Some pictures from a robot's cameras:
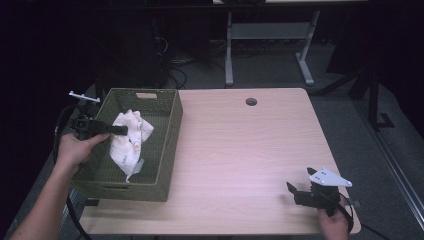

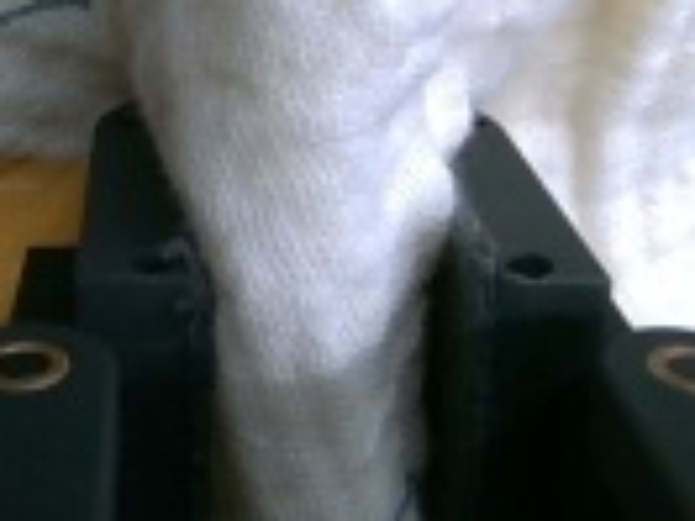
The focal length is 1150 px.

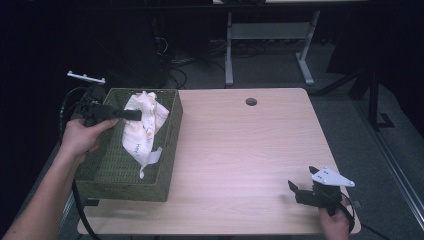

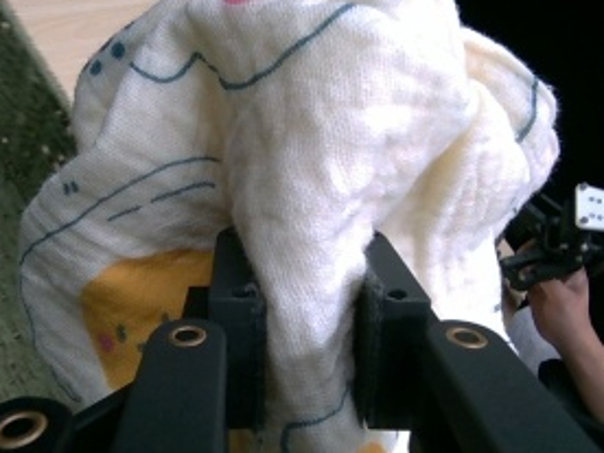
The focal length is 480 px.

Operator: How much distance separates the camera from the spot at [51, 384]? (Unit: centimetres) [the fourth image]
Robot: About 27.0cm.
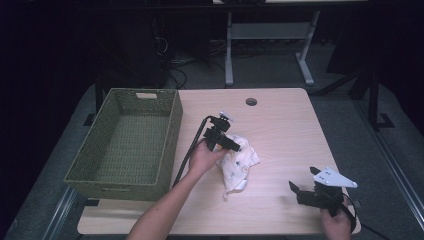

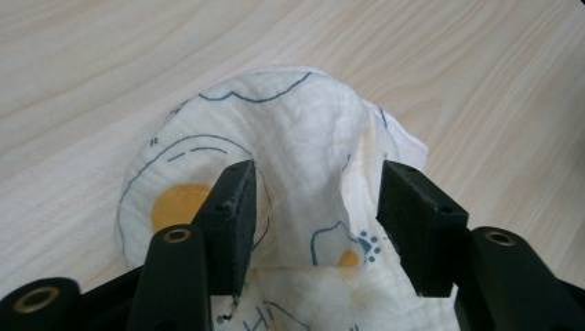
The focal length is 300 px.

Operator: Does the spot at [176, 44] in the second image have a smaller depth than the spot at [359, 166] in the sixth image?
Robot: Yep.
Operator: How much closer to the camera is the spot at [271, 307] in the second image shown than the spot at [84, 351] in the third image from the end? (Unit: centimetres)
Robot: 3.3cm.
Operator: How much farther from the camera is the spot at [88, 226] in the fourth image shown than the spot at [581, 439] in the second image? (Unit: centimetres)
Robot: 2.1cm.
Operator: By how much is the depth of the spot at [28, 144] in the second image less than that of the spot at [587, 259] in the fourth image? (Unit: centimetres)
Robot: 40.6cm.
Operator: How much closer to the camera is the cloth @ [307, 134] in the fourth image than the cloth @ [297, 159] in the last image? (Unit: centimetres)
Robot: 2.6cm.
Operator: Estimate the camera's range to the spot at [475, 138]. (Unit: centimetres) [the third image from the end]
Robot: About 10.1cm.
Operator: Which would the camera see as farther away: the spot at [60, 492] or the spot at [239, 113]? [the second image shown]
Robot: The spot at [239, 113].
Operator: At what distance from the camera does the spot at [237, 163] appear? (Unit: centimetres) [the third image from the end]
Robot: About 8.8cm.
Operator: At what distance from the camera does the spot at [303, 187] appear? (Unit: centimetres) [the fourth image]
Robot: About 8.1cm.
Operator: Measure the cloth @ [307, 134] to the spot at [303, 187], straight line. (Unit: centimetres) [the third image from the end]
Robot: About 0.9cm.
